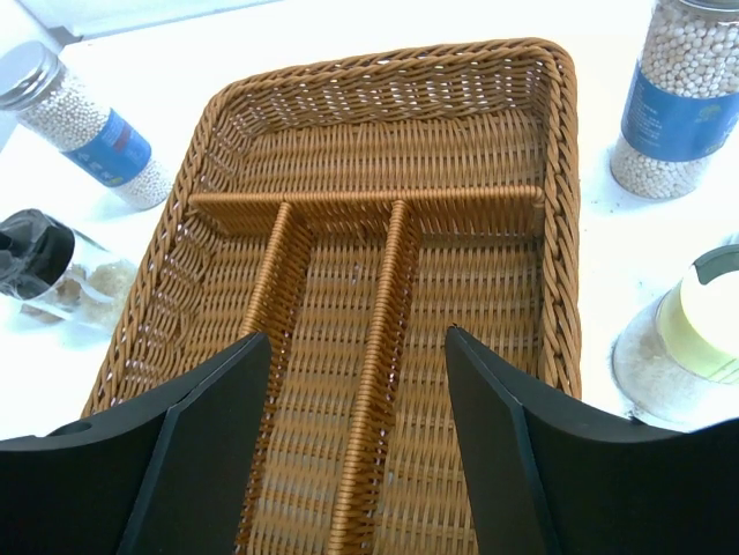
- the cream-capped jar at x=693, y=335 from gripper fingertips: 130 mm.
